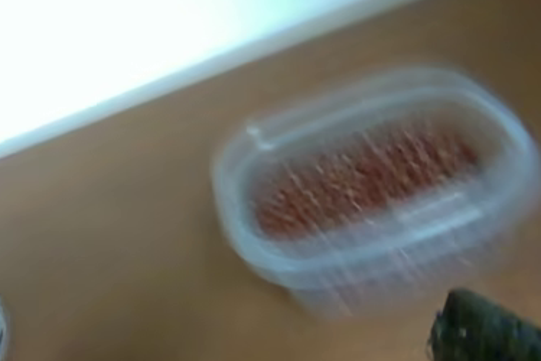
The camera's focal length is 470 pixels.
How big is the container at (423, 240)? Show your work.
Real span ≈ 15.9 cm
Opposite edges: (230, 241), (533, 140)
Apparent span = √((533 - 230)² + (241 - 140)²) = 319 px
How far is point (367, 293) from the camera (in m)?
0.268
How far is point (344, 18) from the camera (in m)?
0.551
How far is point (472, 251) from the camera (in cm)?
26.7
